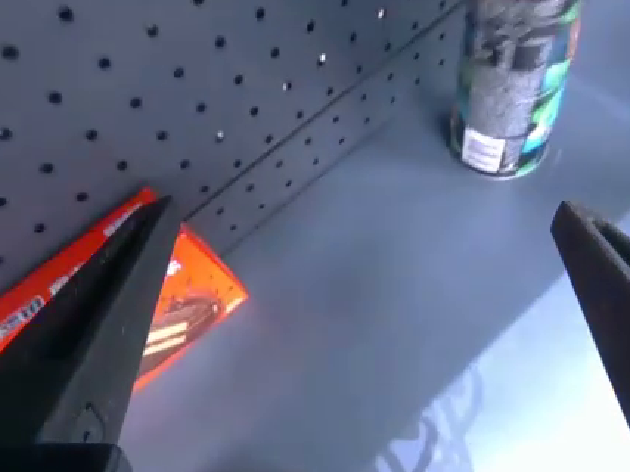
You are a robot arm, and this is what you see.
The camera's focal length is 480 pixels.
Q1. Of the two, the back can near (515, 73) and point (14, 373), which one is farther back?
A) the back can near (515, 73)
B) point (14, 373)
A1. A

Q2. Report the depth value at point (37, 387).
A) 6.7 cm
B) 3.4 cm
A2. A

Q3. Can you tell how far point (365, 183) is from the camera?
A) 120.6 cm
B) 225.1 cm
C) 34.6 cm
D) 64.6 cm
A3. C

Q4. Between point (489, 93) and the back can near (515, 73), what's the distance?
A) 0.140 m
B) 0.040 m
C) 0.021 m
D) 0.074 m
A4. C

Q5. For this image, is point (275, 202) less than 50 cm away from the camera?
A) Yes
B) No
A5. A

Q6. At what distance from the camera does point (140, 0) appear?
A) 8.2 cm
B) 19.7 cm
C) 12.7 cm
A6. B

